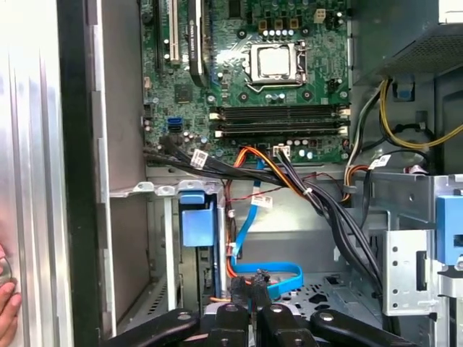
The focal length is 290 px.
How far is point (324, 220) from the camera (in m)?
0.36
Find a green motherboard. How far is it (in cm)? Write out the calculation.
Position in the image: (241, 72)
Edge pixels: (144, 82), (348, 82)
Size in the image = 348 - 144 = 204 px
Real size ≈ 24.1 cm
Depth = focal length × real size / size in the image = 290 × 24.1 / 204 = 34.3 cm
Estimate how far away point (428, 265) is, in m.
0.20
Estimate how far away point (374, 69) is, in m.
0.29
